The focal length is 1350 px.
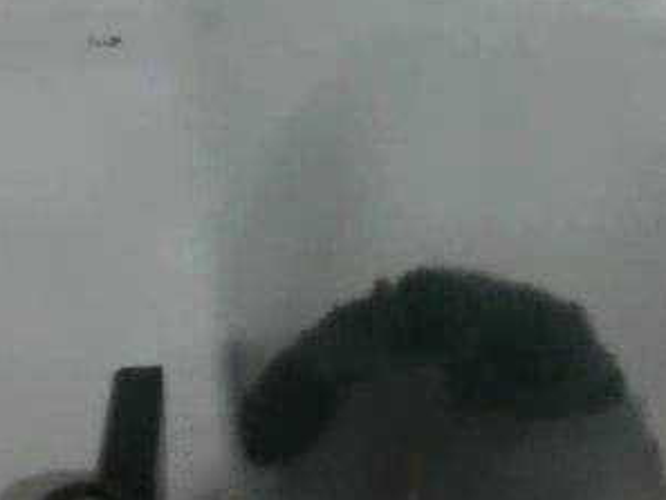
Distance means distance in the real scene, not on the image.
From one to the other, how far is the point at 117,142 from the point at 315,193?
4.4cm

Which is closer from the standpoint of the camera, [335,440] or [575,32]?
[335,440]

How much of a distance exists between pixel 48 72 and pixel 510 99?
0.325 feet

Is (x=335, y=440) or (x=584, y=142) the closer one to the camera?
(x=335, y=440)

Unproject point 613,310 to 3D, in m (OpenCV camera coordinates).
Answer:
(0.052, 0.011, 0.258)

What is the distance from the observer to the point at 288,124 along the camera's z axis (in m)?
0.280

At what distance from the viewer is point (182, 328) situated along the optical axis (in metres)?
0.256

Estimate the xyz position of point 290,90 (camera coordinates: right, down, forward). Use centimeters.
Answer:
(-0.9, -3.4, 28.6)

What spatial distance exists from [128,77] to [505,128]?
0.081 metres

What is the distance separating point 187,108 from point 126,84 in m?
0.015

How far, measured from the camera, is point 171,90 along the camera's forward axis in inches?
11.36

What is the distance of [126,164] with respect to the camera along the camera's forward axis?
0.908ft

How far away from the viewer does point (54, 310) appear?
25.7 centimetres

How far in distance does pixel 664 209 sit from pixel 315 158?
0.226 ft

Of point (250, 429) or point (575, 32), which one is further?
point (575, 32)

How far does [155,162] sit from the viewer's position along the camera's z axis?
10.92 inches

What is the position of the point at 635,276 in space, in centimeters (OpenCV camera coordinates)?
(5.7, 0.5, 26.2)

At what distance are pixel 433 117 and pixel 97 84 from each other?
0.238 feet

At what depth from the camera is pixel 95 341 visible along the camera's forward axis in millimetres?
253

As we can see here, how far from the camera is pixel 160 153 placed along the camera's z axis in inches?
10.98

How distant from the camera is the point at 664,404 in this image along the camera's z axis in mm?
248
